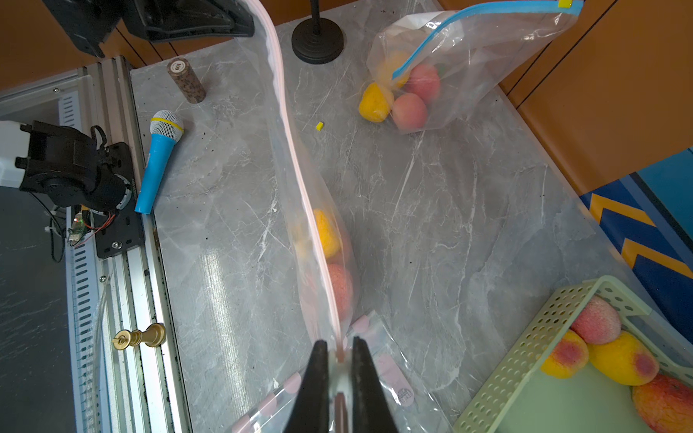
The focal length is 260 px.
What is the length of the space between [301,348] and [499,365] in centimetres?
29.1

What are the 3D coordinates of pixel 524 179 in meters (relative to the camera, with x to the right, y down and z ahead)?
(0.329, -0.065, 0.485)

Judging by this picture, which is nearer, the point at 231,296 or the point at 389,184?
the point at 231,296

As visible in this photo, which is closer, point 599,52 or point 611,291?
point 611,291

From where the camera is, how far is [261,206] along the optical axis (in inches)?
17.90

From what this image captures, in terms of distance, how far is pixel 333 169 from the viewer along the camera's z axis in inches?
18.84

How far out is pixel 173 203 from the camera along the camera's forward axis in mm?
452

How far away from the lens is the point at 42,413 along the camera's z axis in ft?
1.19

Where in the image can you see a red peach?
[340, 285]

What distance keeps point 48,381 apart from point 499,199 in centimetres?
75.4

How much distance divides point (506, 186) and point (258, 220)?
45.1 cm

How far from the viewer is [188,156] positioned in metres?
0.48

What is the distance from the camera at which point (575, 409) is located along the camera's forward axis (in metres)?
0.38

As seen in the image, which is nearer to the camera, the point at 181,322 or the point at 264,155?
the point at 181,322

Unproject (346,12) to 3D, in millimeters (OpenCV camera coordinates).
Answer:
(-1, -449, 594)

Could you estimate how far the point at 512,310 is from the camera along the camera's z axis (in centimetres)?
42.0

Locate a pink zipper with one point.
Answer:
[296,161]

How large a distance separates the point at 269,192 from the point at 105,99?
399 mm

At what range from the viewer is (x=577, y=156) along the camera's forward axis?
0.48m
